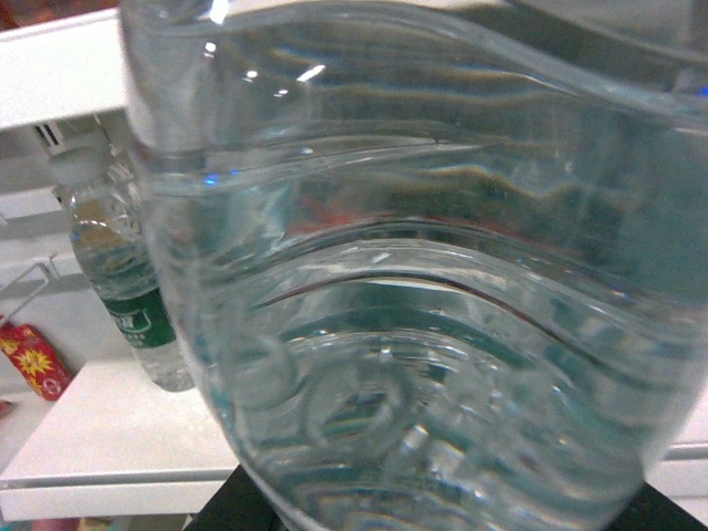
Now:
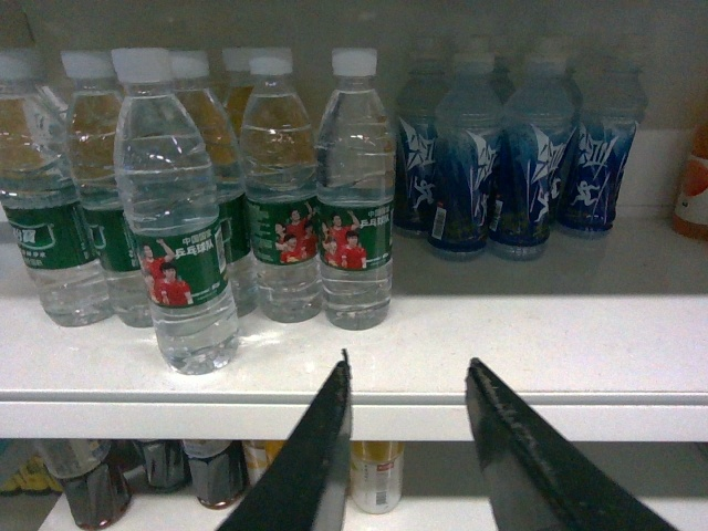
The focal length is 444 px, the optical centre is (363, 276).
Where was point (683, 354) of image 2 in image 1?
out of view
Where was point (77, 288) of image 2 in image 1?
[178, 359]
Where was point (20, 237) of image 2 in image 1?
[119, 322]
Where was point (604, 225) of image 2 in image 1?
out of view
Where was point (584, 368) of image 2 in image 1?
out of view
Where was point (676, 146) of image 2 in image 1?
out of view
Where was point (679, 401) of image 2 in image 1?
out of view
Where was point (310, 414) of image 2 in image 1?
on the gripper
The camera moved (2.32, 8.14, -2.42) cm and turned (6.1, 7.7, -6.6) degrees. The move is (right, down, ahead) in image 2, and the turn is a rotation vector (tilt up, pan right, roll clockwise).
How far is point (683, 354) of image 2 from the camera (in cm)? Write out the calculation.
In image 1: out of view, so can't triangulate
Estimated depth ~ 36.2 cm
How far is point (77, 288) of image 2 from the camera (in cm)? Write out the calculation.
In image 1: (178, 359)
Lens distortion: small
Corrected for the turn = (178, 359) rotated by (-6.1, -7.7, 6.6) degrees = (85, 389)
Shift in y = 389 - 288 = 101 px
Pixels from centre = 389 - 276 = 113 px
Depth = (focal length * move down - pixels from centre * move ahead) / shift = (444 * 8.14 - 113 * (-2.42)) / 101 = (3614.16 - (-273.46)) / 101 = 3887.62 / 101 = 38.5 cm
